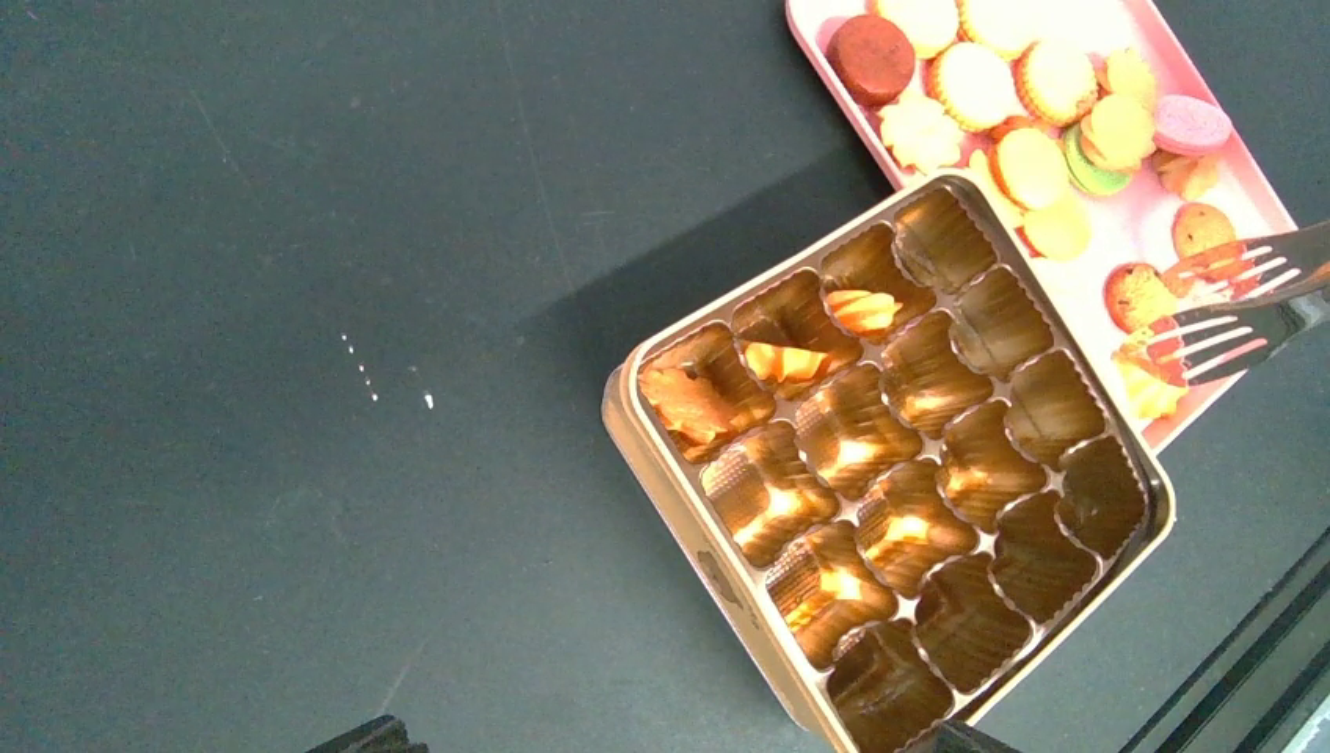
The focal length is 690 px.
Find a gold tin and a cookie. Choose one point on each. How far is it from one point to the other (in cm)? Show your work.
Gold tin: pixel (902, 477), depth ≈ 28.3 cm
Cookie: pixel (871, 54), depth ≈ 33.0 cm
Offset in the image plane ≈ 19.9 cm
Depth offset = 33.0 − 28.3 = 4.7 cm
Distance = √(offset in the image plane² + depth offset²) = √(19.9² + 4.7²) = 20.4 cm
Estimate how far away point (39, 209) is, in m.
0.25
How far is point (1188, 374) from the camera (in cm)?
34.6
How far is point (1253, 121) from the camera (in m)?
0.42
